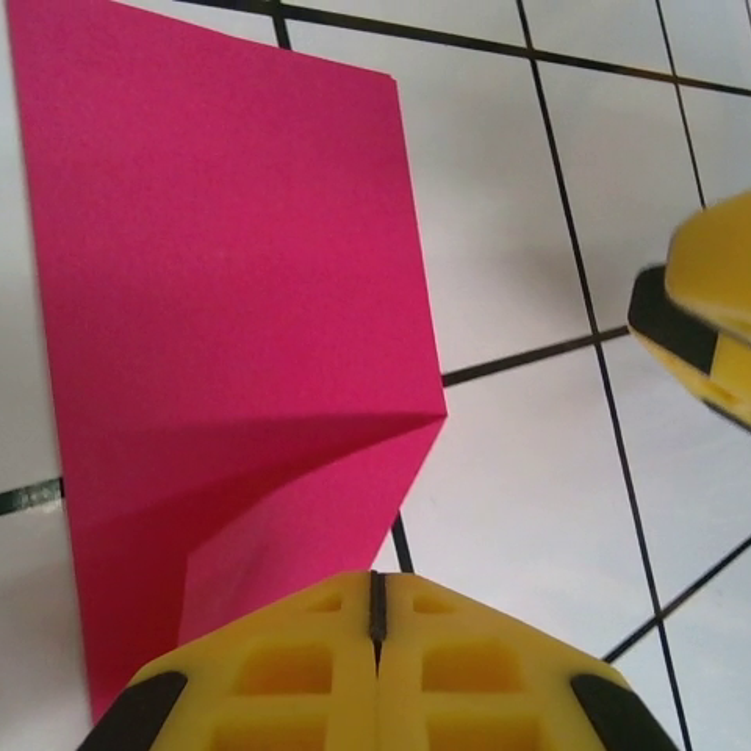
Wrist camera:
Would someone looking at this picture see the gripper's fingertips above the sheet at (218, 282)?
No.

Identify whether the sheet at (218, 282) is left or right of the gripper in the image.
From what I can see, left.

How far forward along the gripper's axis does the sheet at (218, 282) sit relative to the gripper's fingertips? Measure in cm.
Around 6.1 centimetres to go.

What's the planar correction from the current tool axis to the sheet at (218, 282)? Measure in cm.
Move the gripper 3.5 centimetres left and 3.1 centimetres up.

